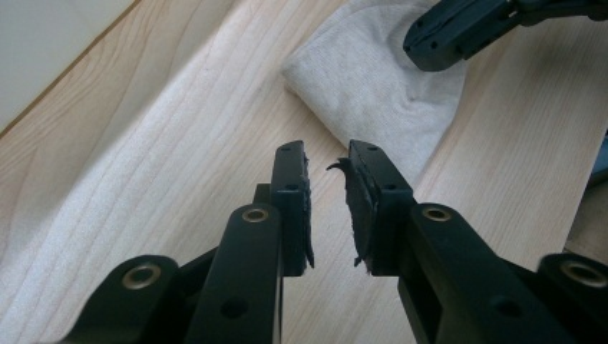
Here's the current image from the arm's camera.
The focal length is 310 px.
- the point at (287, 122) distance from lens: 7 in
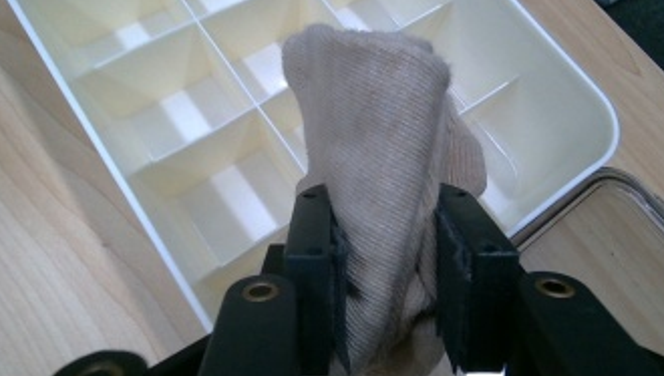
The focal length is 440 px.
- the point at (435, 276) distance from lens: 3 in
